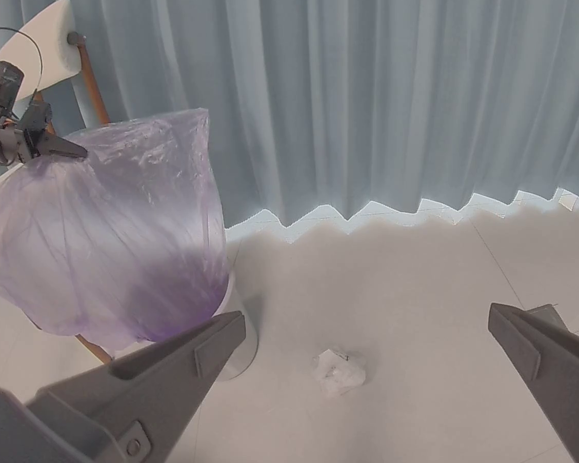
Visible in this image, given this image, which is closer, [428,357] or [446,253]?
[428,357]

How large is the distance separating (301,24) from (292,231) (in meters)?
0.597

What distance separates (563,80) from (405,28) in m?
0.485

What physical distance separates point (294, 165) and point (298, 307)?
0.384 meters

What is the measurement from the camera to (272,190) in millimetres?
817

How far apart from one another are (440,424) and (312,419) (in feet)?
0.794

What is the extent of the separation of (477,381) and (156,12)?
3.655ft

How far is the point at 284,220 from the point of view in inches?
33.54

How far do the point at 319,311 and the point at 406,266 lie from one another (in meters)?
0.260

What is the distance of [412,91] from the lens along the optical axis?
0.540m

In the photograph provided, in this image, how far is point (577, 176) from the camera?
54.1cm

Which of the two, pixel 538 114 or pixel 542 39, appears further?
pixel 538 114

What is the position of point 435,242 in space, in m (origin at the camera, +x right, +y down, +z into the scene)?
(0.415, 0.042, 0.691)

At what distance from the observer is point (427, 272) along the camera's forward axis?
63.5 centimetres

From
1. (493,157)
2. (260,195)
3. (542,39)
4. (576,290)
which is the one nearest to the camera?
(542,39)

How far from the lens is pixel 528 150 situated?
551 millimetres

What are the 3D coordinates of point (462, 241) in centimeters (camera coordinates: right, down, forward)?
(49.2, 4.5, 66.4)

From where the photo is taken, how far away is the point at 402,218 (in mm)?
791

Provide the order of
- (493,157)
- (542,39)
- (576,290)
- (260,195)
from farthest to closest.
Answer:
1. (260,195)
2. (493,157)
3. (576,290)
4. (542,39)

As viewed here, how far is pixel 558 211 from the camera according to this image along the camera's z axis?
60.0cm

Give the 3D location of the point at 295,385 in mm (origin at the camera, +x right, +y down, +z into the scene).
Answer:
(-2, 323, 537)

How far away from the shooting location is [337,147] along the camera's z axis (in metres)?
0.699

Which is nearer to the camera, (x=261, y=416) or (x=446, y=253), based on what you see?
(x=261, y=416)
